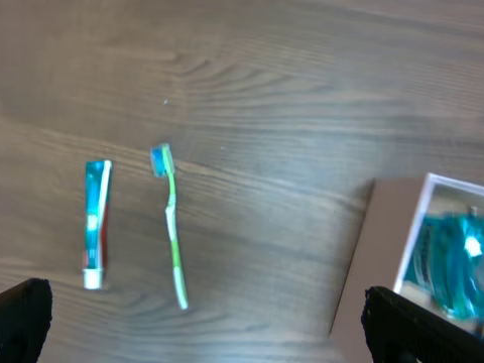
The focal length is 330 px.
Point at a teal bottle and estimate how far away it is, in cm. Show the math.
Pixel: (459, 237)
Edges: (447, 314), (464, 214)
Size in the image = √((464 - 447)² + (314 - 214)²) = 101 px
Physical size ≈ 7.6 cm
Distance from the camera = focal length · physical size / size in the image = 330 · 7.6 / 101 = 24.8 cm
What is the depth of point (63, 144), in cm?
39.4
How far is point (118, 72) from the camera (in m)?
0.392
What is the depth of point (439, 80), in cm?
36.5
